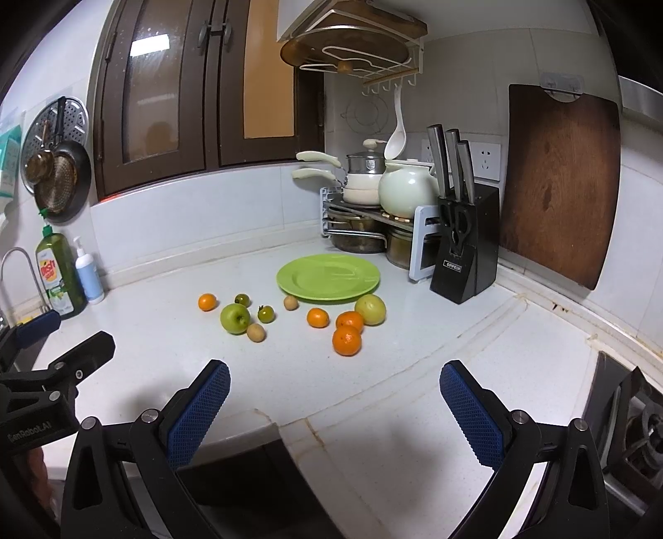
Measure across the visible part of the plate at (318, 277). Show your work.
Real span ≈ 22.0 cm
Opposite edges: (276, 277), (379, 277)
Span in the image = 379 - 276 = 103 px
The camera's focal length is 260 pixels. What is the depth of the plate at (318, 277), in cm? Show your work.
Depth = focal length * real span / span in the image = 260 * 22.0 / 103 = 55.5 cm
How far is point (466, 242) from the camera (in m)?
0.43
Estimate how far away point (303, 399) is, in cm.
28.3
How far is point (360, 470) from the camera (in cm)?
20.0
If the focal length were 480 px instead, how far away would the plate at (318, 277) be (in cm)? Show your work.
Depth = focal length * real span / span in the image = 480 * 22.0 / 103 = 102.5 cm
